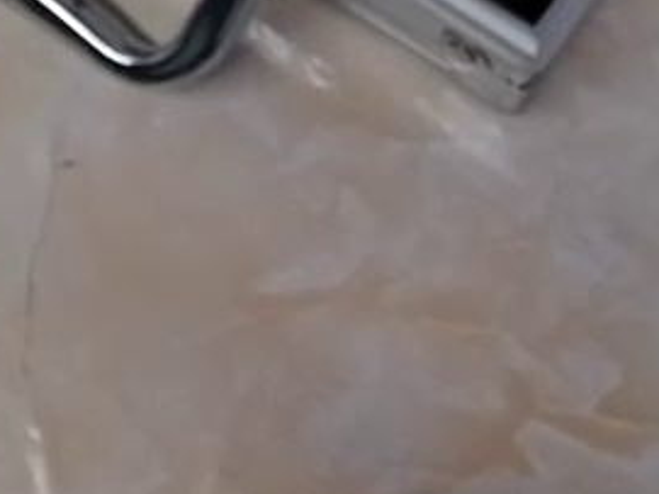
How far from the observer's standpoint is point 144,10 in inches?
9.71

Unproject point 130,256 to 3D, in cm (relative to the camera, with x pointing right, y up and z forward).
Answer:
(-3.8, -0.2, 23.4)

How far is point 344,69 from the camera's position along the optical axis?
246 millimetres

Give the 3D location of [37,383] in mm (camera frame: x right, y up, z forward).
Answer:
(-54, -25, 227)

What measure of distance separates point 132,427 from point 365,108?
77mm

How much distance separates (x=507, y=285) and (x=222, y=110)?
65 mm

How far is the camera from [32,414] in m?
0.225

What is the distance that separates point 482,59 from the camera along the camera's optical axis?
0.746ft

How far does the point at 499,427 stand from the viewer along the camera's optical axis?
22.9 centimetres

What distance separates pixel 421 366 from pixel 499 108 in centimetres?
5.4

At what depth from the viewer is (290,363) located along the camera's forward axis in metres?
0.230

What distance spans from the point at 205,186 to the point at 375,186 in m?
0.033

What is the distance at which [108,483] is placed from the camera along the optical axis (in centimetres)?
22.3

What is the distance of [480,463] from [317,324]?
4.0 centimetres

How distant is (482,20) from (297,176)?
49 millimetres

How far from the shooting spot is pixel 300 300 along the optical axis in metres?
0.234

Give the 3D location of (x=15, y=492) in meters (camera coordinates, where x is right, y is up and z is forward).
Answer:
(-0.057, -0.045, 0.221)

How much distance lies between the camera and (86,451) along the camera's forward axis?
22.4 cm
